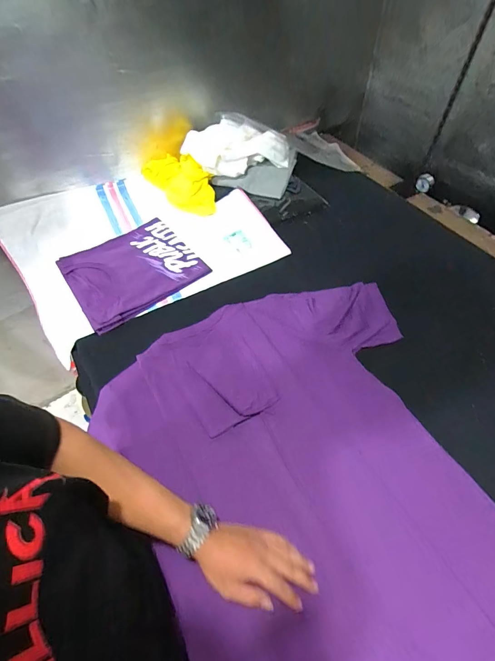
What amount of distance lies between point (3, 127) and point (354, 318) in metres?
0.913

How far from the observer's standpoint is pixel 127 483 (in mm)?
427

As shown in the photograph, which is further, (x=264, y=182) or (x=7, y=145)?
(x=264, y=182)

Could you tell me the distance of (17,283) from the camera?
1005 millimetres

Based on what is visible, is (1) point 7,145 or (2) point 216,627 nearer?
(2) point 216,627

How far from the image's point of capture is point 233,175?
965 mm

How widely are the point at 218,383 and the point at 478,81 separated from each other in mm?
1179

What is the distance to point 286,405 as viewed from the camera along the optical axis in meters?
0.639

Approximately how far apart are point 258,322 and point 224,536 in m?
0.424

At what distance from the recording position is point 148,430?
63.9cm

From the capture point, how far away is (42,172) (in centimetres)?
85.7

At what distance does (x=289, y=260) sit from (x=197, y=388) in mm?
439

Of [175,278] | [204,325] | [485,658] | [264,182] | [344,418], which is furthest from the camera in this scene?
[264,182]

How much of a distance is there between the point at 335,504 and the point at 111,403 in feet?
1.569

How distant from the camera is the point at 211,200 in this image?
3.283 feet

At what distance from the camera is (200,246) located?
0.884m

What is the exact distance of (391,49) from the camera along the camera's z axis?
1194mm

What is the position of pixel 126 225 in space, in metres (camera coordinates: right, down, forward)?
(-0.399, -0.348, 1.063)

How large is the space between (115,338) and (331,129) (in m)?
1.206

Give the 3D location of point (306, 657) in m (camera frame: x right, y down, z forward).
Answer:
(0.082, 0.457, 0.449)

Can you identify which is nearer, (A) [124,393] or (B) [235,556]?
(B) [235,556]

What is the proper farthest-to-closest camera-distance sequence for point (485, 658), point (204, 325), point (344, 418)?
point (204, 325) > point (344, 418) > point (485, 658)

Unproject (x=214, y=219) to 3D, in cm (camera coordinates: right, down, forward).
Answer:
(-9.9, -32.7, 95.0)
